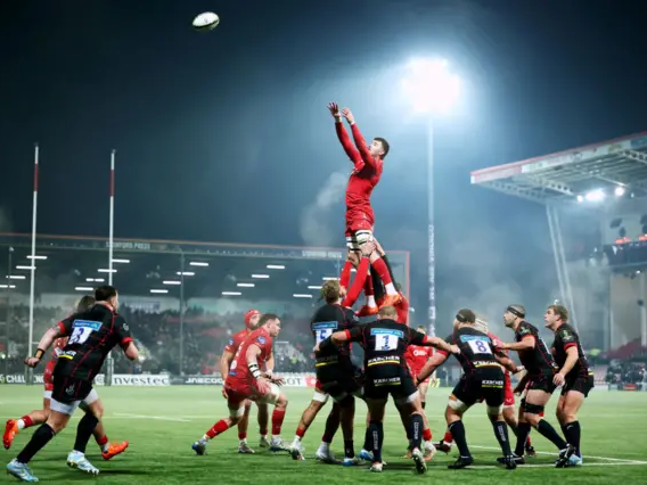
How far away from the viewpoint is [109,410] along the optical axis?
92.3 ft

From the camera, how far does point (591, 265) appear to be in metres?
66.9

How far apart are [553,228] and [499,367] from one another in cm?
5728

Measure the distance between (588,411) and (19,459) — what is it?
76.0ft

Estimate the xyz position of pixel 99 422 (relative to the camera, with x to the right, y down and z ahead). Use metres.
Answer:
(-3.19, 2.57, 13.19)

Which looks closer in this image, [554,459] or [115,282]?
[554,459]

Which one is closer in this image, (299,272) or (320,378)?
(320,378)

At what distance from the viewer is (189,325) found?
74997mm

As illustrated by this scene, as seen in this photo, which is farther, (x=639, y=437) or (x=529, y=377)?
(x=639, y=437)

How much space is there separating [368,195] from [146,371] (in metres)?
54.5

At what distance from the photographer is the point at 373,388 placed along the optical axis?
41.2ft

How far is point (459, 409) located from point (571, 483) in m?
2.61

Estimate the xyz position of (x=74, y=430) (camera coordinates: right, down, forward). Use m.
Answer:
(-5.41, 4.10, 20.15)

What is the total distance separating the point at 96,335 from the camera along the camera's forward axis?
11.9 m

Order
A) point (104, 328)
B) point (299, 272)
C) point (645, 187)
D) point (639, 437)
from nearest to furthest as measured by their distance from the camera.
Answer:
point (104, 328) → point (639, 437) → point (645, 187) → point (299, 272)

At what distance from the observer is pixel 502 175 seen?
62406 millimetres

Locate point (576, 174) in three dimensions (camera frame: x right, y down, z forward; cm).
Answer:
(1713, -458, 6205)

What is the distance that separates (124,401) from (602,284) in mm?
42652

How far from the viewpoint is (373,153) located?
1493 centimetres

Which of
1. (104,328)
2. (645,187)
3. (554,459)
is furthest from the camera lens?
(645,187)

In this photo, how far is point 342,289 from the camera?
1426cm

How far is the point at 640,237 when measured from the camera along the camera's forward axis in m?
62.5

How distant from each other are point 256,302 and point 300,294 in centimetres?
467
